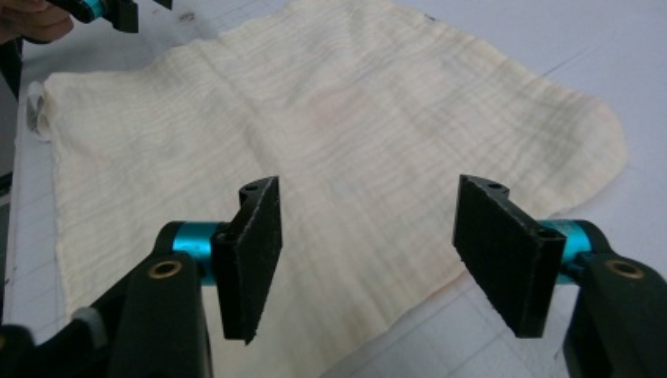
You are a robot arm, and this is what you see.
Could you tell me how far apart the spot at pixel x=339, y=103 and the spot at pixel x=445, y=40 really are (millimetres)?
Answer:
93 millimetres
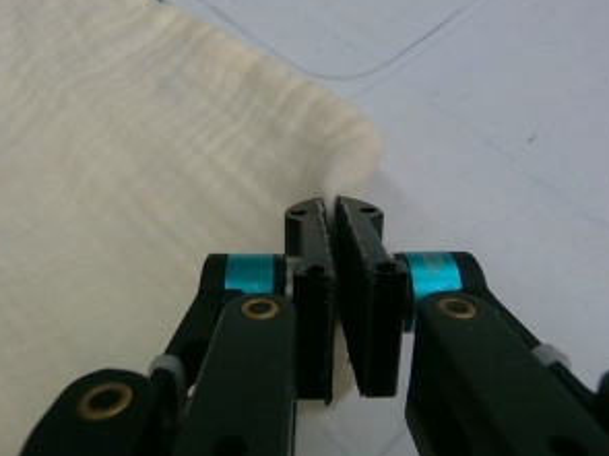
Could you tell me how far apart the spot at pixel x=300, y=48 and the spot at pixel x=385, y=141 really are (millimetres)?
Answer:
56 millimetres
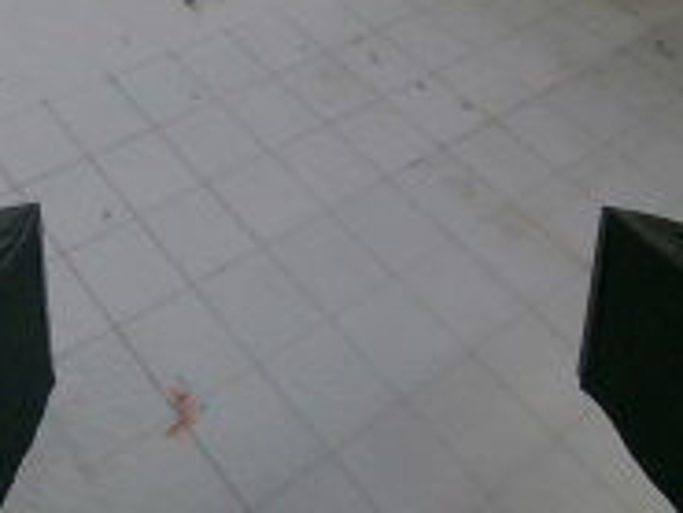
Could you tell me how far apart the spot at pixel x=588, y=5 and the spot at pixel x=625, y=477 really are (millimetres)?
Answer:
168 millimetres
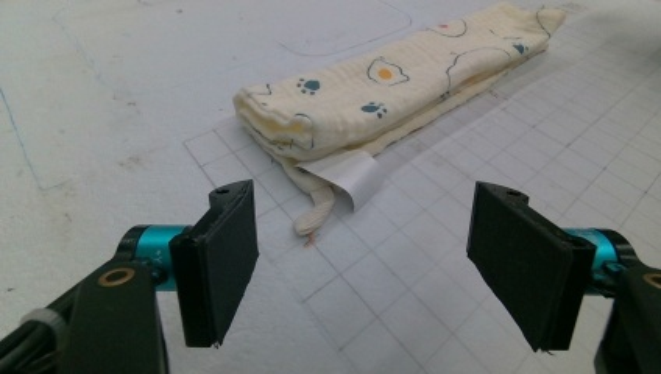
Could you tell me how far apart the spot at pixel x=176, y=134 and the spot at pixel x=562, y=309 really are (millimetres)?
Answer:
199 millimetres
